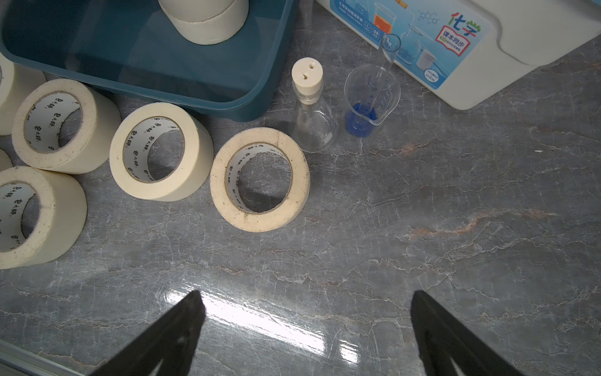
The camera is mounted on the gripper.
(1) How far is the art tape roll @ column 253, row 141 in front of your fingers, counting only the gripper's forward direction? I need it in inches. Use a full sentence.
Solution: The forward offset of the art tape roll @ column 253, row 141 from the gripper's fingertips along the tool axis is 7.4 in.
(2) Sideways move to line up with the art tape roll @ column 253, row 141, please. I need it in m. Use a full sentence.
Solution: Taken left-right from the claw, the art tape roll @ column 253, row 141 is located 0.065 m left.
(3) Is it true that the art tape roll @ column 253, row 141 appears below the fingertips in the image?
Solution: No.
